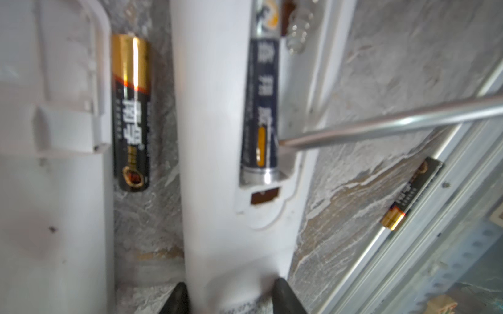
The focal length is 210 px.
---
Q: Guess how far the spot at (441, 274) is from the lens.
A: 18.4cm
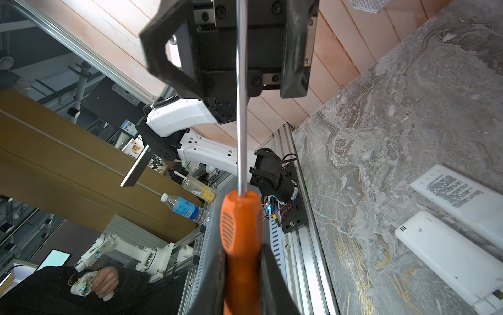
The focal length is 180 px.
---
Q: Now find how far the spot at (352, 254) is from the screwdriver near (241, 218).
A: 33.6cm
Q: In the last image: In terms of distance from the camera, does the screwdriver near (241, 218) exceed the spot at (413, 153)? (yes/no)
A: no
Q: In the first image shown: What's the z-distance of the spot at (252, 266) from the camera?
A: 7.6cm
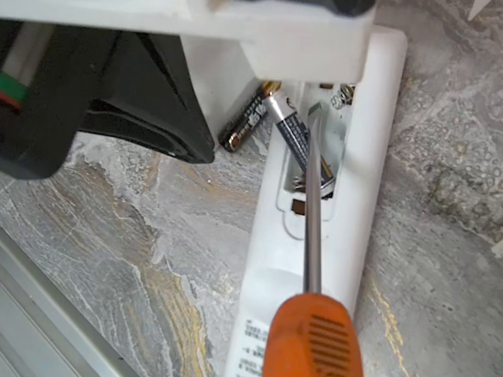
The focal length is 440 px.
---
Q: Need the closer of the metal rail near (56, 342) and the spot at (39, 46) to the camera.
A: the spot at (39, 46)
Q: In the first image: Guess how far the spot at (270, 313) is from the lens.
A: 9.0cm
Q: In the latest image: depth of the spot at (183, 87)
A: 16.4cm
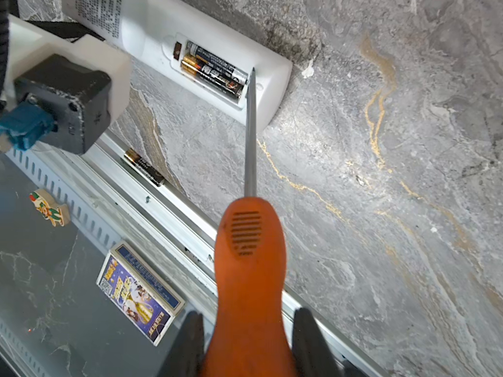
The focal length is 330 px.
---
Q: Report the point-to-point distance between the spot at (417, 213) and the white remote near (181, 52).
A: 17.8cm
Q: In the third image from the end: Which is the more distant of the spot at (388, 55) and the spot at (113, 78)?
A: the spot at (113, 78)
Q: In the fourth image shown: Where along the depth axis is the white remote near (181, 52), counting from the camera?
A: 20.7cm
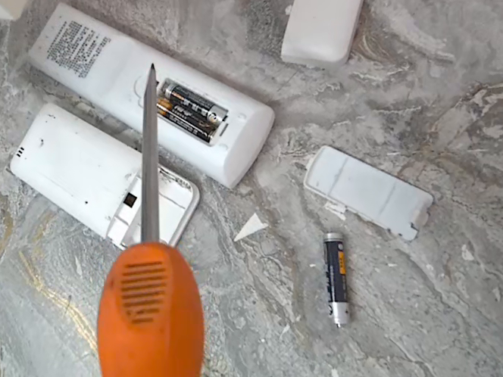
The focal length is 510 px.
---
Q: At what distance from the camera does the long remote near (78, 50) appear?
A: 32.6cm
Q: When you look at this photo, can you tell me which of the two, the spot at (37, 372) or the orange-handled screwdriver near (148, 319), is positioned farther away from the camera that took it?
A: the spot at (37, 372)
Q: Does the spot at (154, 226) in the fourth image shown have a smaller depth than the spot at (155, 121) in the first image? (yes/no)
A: no
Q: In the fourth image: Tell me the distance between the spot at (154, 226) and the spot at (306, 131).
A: 18.2cm
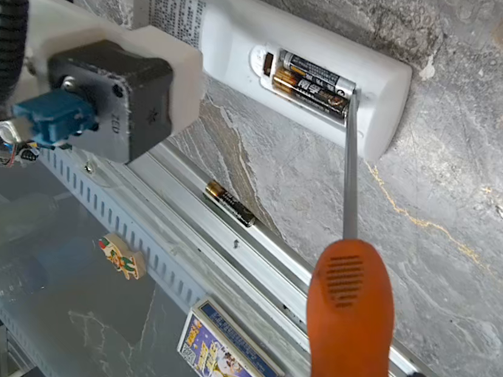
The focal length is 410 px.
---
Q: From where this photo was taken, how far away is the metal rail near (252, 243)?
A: 31.0cm
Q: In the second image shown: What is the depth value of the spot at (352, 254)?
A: 30.7cm
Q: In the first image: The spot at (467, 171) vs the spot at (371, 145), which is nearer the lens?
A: the spot at (371, 145)
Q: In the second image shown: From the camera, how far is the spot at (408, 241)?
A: 24.7cm
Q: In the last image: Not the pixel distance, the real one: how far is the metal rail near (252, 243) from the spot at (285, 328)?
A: 6.5cm
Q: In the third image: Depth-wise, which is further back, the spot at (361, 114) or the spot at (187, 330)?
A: the spot at (187, 330)
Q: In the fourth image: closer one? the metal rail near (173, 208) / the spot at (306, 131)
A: the spot at (306, 131)
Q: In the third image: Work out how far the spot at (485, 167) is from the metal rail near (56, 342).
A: 23.7cm
